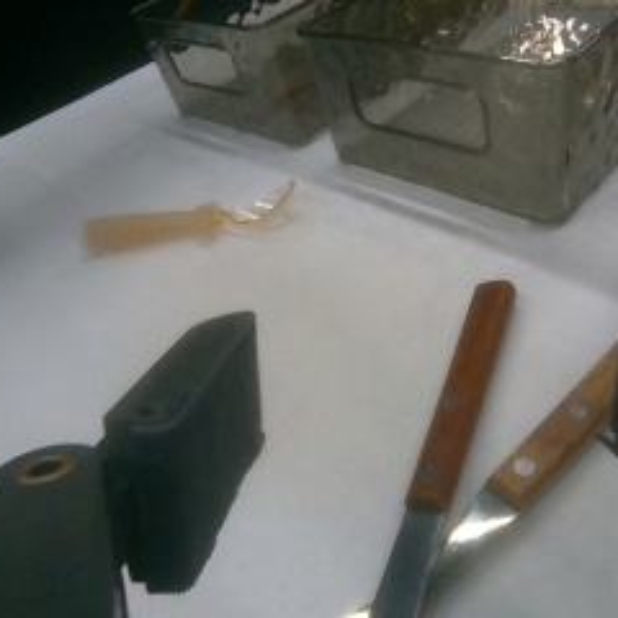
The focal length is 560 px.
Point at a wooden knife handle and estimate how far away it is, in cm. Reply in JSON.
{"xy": [436, 472], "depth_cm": 16.9}
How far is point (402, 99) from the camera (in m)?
0.28
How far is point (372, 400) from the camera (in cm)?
20.9
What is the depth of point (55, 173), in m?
0.41
